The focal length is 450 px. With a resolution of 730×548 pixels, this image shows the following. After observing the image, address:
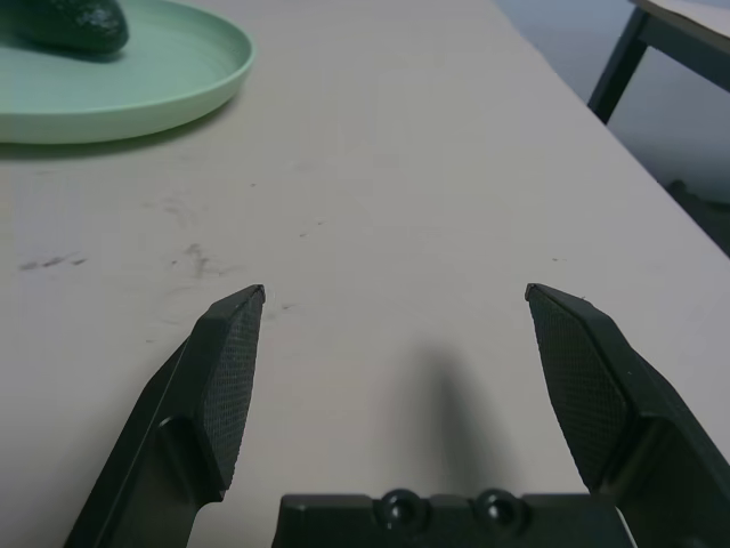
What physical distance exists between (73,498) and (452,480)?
10.2 centimetres

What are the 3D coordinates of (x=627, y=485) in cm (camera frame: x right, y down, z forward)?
(4.9, 3.9, 8.1)

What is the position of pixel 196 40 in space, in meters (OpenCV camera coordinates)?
(-0.114, -0.164, 0.313)

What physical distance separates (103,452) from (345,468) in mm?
66

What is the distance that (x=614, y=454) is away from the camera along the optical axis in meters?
0.08

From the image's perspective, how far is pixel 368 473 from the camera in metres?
0.13

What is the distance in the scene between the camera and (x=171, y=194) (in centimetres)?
20.3

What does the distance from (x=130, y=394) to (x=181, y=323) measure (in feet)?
0.10

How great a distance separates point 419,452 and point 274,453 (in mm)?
44

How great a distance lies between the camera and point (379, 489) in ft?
0.42

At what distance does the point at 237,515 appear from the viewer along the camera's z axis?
116mm

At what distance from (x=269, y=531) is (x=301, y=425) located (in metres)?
0.03

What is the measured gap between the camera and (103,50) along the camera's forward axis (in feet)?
0.91

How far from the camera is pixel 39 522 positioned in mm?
107

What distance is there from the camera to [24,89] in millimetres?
248

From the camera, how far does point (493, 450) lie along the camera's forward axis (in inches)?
5.55

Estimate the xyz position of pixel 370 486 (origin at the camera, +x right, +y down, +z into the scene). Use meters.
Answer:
(0.003, 0.061, 0.128)
